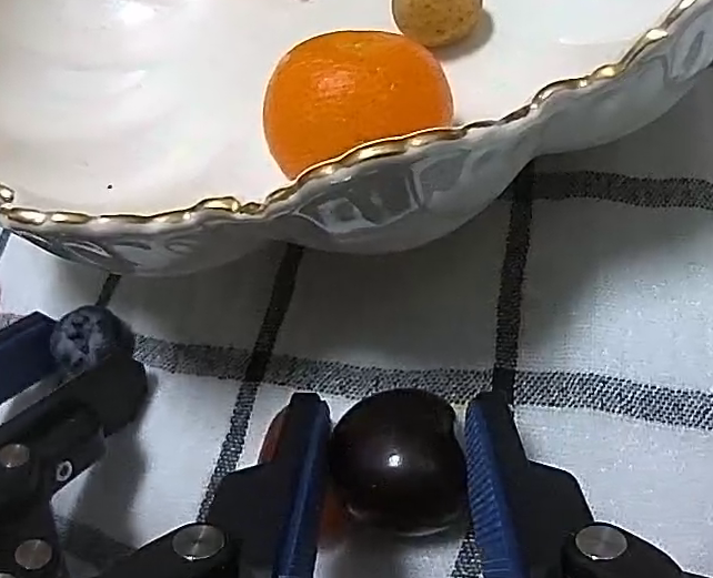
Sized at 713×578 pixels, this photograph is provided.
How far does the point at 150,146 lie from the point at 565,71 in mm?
126

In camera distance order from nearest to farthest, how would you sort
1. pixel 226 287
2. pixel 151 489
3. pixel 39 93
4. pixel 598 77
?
1. pixel 598 77
2. pixel 151 489
3. pixel 226 287
4. pixel 39 93

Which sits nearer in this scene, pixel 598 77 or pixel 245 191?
pixel 598 77

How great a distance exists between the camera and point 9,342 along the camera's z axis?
162mm

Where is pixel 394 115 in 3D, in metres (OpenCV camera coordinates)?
(0.008, -0.036, 0.139)

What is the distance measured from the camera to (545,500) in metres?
0.088

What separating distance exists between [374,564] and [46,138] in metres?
0.157

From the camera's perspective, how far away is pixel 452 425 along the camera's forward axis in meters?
0.124

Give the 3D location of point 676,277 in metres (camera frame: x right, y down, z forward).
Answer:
(0.070, -0.001, 0.138)

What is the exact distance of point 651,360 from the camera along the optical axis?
0.132m

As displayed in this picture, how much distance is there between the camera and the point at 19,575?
0.232ft

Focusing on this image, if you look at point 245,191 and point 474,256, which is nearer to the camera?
point 474,256

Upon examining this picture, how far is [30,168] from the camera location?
17.6 cm

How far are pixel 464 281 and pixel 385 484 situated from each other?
5.7 cm

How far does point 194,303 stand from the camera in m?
0.179

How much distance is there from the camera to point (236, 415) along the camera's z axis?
15.8cm

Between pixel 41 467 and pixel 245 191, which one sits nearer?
pixel 41 467

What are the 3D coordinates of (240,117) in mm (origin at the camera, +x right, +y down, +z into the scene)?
(-36, -52, 201)

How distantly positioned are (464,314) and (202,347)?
66 millimetres

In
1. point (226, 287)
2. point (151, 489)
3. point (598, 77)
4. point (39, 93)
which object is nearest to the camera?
point (598, 77)

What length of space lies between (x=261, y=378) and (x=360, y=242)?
0.055 metres

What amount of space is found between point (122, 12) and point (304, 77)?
146 millimetres

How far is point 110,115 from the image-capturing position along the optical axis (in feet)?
0.710
